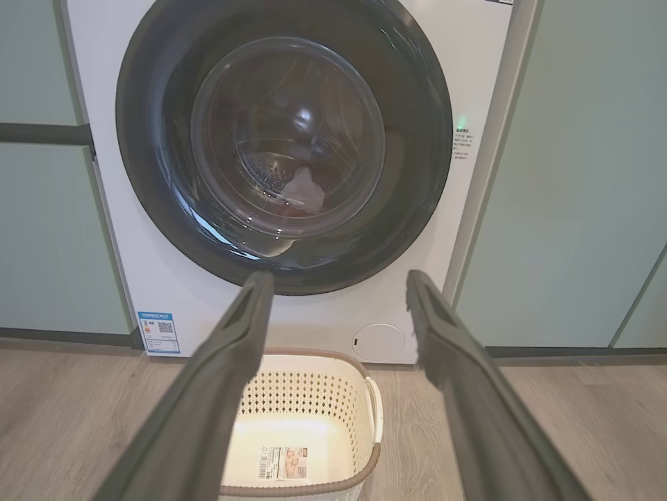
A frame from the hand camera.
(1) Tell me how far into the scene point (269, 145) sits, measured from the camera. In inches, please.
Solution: 21.3 inches
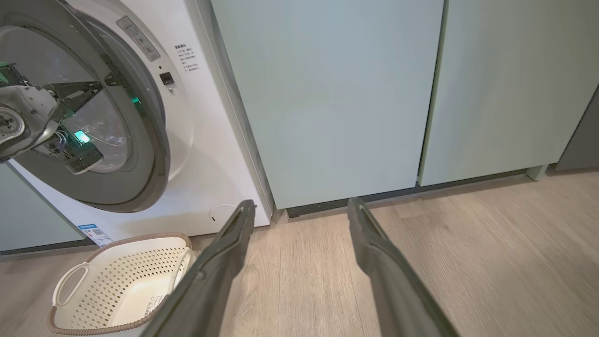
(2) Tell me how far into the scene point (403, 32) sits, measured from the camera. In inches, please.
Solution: 16.8 inches
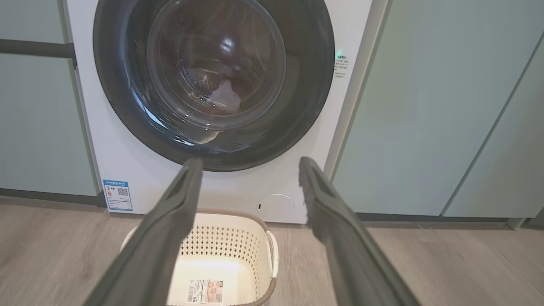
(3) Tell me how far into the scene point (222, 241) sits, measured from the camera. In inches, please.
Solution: 25.4 inches
